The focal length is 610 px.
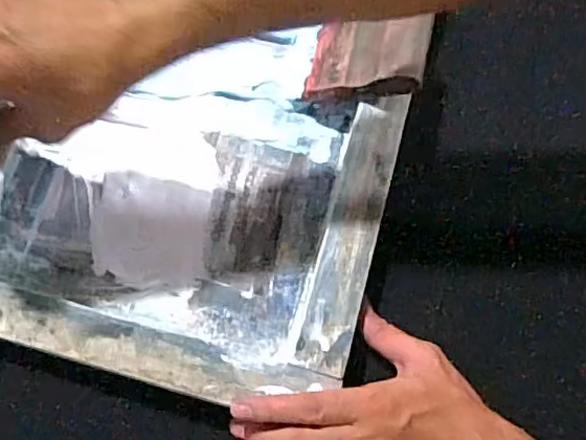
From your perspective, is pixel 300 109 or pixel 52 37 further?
pixel 300 109

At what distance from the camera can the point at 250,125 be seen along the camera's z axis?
490mm

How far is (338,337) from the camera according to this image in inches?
15.79

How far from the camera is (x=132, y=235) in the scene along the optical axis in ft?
1.452

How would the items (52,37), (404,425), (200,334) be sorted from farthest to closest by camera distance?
(200,334) > (404,425) > (52,37)

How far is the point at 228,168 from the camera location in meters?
0.477

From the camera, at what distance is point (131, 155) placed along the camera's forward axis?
46.6 centimetres

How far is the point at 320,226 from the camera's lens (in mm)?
459

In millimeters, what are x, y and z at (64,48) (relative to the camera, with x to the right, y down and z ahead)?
(-118, -87, 318)

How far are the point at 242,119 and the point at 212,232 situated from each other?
95mm

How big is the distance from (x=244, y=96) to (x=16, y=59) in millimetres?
213

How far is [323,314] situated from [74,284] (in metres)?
0.180

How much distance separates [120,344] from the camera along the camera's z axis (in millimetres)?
388

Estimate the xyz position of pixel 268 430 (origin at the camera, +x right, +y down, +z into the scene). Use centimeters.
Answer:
(-1.6, 13.3, 37.6)

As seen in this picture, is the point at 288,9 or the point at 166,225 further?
the point at 166,225

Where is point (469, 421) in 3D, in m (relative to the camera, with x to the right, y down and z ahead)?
(0.108, 0.125, 0.377)

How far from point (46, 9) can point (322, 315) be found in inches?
9.48

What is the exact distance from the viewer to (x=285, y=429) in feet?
1.225

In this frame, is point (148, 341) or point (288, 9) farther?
point (148, 341)

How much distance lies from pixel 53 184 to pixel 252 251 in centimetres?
16.0

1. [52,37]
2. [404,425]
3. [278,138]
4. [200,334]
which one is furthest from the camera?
[278,138]

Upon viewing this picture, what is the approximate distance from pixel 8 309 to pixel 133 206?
0.116 meters

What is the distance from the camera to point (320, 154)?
487mm
